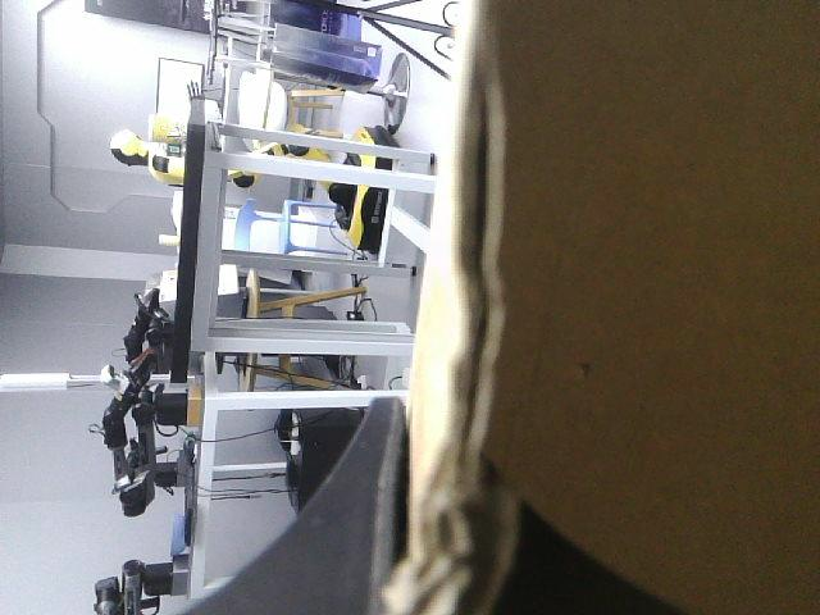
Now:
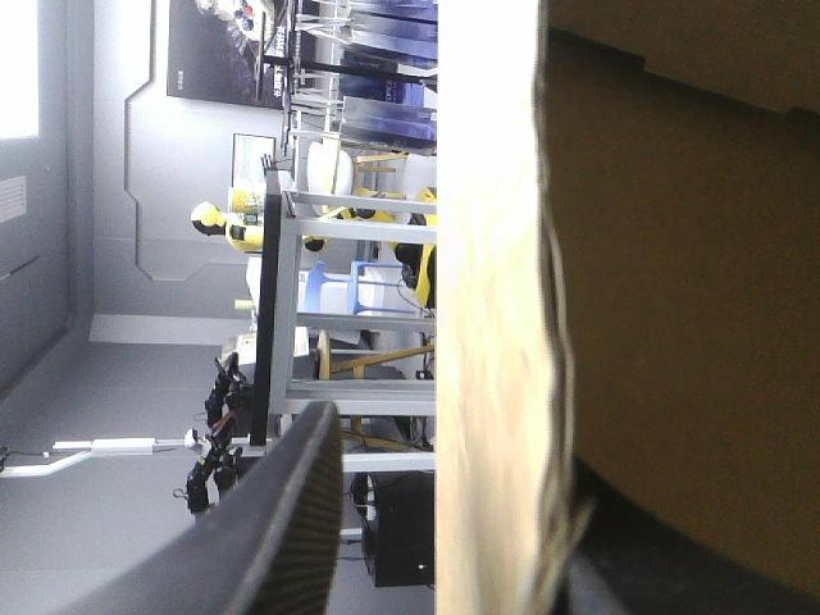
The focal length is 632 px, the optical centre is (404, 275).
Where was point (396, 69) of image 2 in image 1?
[334, 1]
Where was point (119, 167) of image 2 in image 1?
[31, 86]
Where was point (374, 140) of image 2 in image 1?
[307, 72]
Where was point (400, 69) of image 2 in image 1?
[338, 1]
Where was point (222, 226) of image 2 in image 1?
[144, 156]
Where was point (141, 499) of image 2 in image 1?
[58, 435]
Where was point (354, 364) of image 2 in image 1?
[283, 303]
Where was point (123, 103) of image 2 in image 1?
[36, 17]
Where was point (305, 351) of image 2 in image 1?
[234, 289]
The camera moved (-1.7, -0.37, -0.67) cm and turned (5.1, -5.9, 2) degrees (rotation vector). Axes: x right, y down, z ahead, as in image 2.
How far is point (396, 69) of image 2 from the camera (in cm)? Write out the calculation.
Match in image 1: (334, 1)
Lens distortion: small
Corrected for the turn = (334, 1) rotated by (-5.1, 5.9, -2) degrees = (392, 68)
Disparity in x = 392 - 396 = -4 px, too small to triangulate
Estimated depth ≈ 245.0 cm
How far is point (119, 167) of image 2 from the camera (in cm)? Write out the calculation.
Match in image 1: (31, 86)
Lens distortion: small
Corrected for the turn = (31, 86) rotated by (-5.1, 5.9, -2) degrees = (116, 165)
Disparity in x = 116 - 119 = -3 px, too small to triangulate
Estimated depth ≈ 520.1 cm
